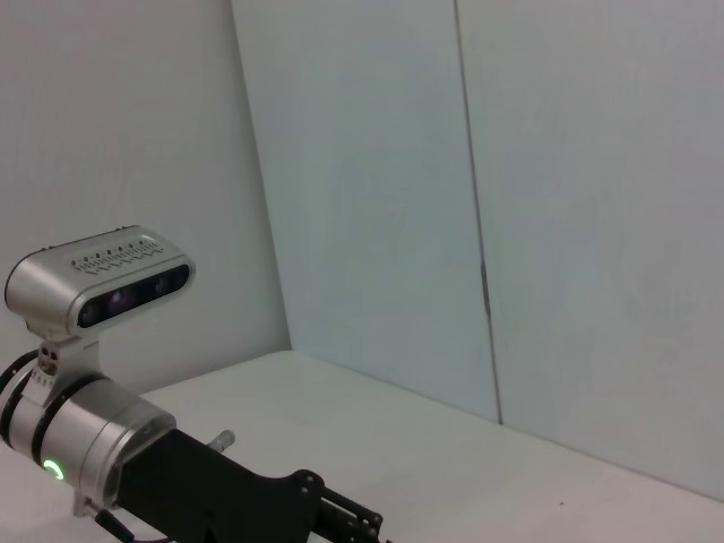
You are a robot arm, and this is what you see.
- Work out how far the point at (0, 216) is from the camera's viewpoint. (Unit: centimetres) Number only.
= 79.3
